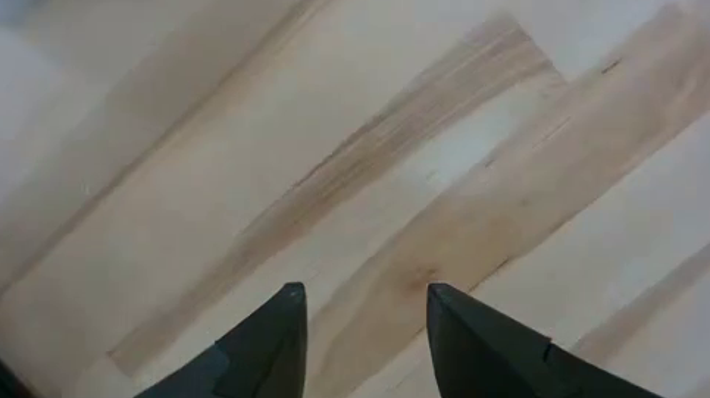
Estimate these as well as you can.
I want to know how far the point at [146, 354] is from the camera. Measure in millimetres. 219 millimetres
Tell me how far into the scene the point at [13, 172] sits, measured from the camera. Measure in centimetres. 21 centimetres
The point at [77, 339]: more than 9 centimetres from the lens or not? Yes
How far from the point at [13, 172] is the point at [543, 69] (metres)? 0.24 metres
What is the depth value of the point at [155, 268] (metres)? 0.22 metres
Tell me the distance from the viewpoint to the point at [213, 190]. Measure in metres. 0.21 metres
